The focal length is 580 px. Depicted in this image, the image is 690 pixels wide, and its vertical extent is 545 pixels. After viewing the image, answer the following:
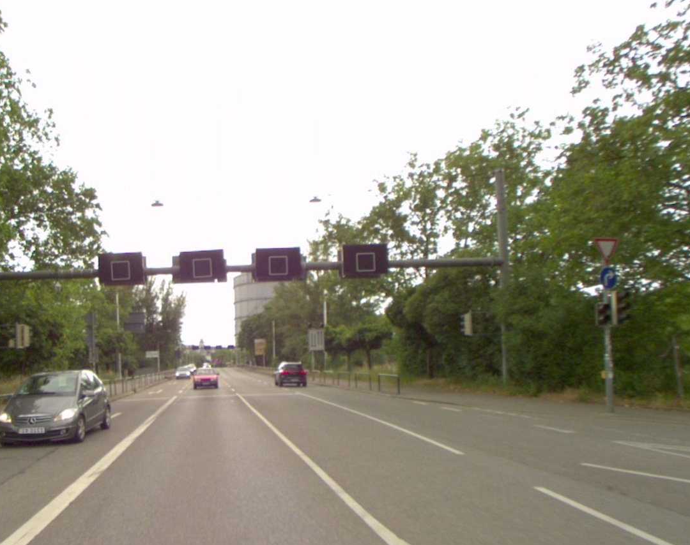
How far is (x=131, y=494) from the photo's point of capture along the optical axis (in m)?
6.88

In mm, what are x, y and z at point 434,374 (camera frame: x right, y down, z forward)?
(4625, 5653, 33596)

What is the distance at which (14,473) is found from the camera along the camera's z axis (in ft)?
27.0

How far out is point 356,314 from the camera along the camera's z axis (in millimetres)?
71265

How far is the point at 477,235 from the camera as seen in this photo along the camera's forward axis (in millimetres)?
32269

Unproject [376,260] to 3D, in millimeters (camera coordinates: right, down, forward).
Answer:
(1026, -402, 24367)

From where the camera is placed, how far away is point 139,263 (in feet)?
72.7

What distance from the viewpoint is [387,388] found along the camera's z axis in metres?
32.1

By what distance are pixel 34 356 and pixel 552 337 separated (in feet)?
76.8

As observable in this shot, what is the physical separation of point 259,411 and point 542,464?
11.6 m

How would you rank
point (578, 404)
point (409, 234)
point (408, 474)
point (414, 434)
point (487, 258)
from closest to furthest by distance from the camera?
point (408, 474)
point (414, 434)
point (578, 404)
point (487, 258)
point (409, 234)

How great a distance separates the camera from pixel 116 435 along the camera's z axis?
42.4 feet

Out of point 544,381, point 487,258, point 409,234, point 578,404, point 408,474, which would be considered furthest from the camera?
point 409,234

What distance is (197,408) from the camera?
20956 mm

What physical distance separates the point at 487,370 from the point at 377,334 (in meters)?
14.6

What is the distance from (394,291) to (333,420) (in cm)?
2305

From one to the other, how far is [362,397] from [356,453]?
16.2m

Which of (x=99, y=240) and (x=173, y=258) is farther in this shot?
(x=99, y=240)

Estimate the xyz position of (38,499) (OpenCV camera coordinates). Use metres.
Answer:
(-3.94, 2.88, 6.55)

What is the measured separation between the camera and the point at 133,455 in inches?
398

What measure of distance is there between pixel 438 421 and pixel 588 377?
6.55m

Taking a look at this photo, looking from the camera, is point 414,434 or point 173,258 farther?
point 173,258

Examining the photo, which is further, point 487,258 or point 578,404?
point 487,258
